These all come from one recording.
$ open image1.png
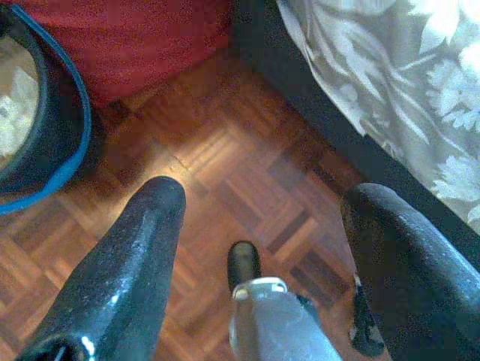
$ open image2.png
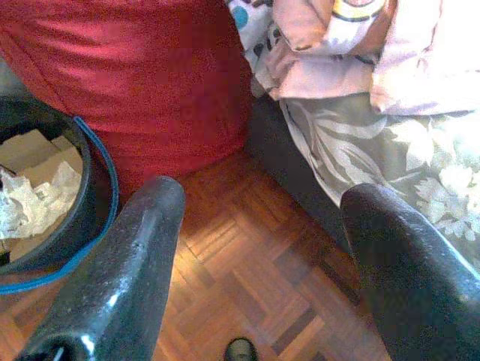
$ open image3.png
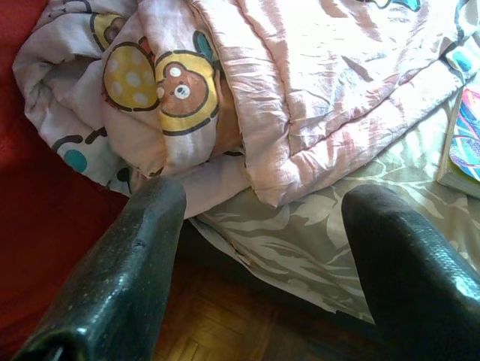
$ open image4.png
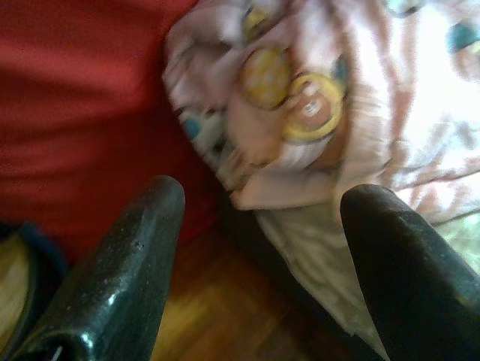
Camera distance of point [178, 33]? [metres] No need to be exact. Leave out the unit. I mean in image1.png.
0.55
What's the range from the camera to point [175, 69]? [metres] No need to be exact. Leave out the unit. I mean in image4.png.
0.39
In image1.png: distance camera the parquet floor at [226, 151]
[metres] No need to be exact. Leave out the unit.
0.68
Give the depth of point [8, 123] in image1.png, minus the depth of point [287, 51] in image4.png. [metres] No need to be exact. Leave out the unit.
0.21
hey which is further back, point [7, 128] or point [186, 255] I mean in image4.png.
point [186, 255]
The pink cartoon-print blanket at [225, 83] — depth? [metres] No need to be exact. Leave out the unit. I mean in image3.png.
0.28
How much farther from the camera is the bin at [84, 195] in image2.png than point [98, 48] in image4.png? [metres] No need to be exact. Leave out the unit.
0.12
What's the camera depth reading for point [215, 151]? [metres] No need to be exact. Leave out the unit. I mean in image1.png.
0.68
